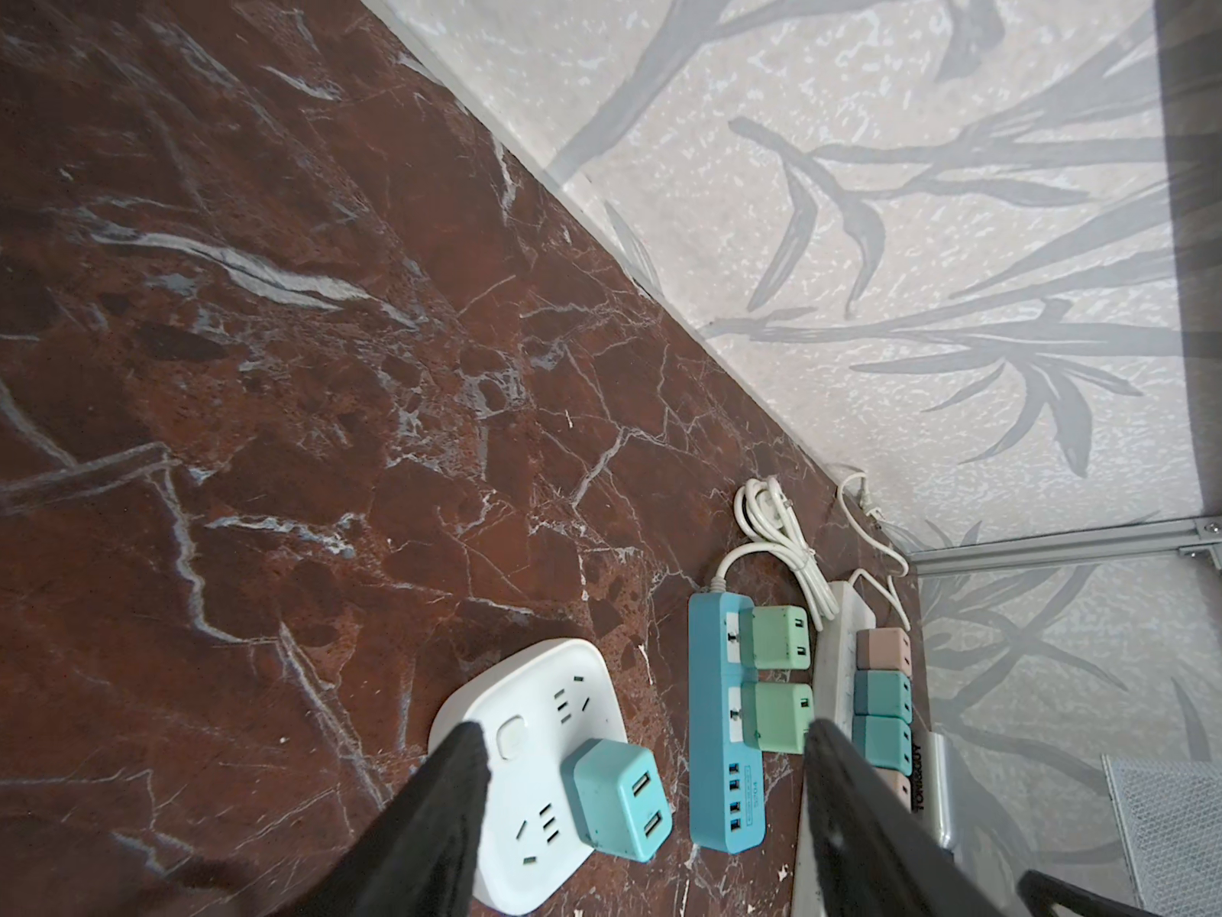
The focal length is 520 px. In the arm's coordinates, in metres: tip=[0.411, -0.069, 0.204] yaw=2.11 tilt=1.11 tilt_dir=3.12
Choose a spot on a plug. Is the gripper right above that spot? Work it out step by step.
Plug: pixel (611, 775)
Spot straight below the gripper: (305, 719)
Gap right in the picture ≈ 0.114 m
Gap up in the picture ≈ -0.025 m
Picture right, in the arm's axes = (cos(yaw), sin(yaw)) = (cos(2.11), sin(2.11)) = (-0.513, 0.858)
Picture up, in the arm's axes = (-sin(yaw), cos(yaw)) = (-0.858, -0.513)
Move = gap right × picture right + gap up × picture up = 0.114 × (-0.513, 0.858) + (-0.025) × (-0.858, -0.513) = (-0.037, 0.111) m
Target = tip + move = (0.411, -0.069) + (-0.037, 0.111) = (0.374, 0.042) m
Distance to move = √((-0.037)² + 0.111²) = 0.117 m
Lined up (within 0.02 m)? 0.117 ≥ 0.02, so no
